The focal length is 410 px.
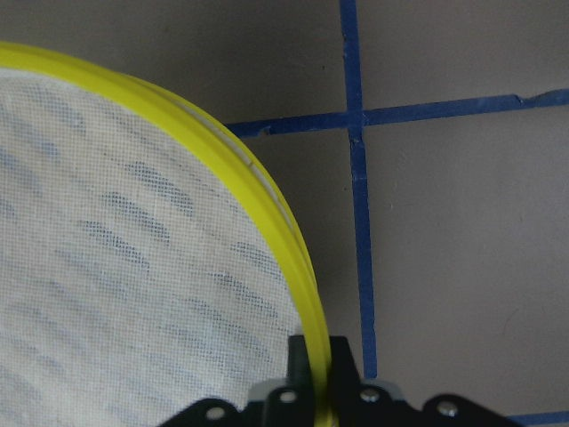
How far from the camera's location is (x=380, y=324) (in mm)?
298

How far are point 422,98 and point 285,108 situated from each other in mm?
87

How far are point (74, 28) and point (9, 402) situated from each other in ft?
0.717

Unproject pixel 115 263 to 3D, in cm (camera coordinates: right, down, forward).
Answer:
(-7.8, 2.3, 18.9)

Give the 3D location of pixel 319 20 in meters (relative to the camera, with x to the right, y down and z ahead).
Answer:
(0.020, -0.118, 0.254)

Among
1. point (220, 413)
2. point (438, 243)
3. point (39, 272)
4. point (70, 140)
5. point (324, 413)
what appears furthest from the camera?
point (438, 243)

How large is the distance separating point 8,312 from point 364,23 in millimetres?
253

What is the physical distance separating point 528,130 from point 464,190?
0.054 m

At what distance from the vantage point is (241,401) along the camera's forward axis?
186mm

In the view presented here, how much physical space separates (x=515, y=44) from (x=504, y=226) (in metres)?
0.116

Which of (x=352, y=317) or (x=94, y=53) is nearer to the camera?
(x=94, y=53)

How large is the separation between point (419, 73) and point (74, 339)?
0.247m

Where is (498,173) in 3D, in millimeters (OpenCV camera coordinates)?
(139, -26, 272)

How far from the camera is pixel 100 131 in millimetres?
160

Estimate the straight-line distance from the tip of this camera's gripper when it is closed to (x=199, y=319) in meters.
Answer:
0.058

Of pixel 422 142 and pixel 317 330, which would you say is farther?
pixel 422 142

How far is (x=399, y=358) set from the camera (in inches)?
11.95

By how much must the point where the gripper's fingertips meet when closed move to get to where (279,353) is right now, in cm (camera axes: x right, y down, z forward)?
(-1.5, 0.0, 0.9)

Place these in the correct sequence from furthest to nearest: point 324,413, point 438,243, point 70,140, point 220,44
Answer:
point 438,243, point 220,44, point 70,140, point 324,413

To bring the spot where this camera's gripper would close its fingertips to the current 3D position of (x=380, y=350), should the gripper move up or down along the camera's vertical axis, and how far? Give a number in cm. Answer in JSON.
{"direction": "down", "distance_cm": 4.2}

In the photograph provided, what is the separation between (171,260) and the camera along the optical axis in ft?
0.595

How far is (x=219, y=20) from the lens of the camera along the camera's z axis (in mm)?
255

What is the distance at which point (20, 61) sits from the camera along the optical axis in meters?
0.126

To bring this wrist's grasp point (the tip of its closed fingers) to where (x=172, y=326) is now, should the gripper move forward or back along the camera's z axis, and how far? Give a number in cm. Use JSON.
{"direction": "forward", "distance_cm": 3.2}

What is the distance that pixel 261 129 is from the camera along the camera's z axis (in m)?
0.269

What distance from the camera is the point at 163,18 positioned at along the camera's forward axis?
10.06 inches
